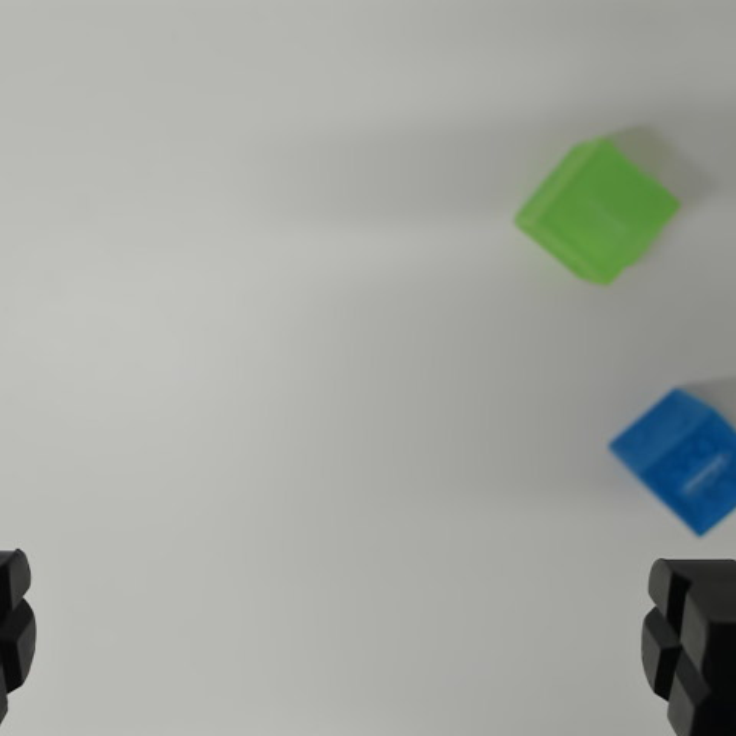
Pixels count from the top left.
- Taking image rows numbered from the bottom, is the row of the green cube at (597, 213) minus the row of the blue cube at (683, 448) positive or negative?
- positive
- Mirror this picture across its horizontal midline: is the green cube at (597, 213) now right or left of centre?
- right
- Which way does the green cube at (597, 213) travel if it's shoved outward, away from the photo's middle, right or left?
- right
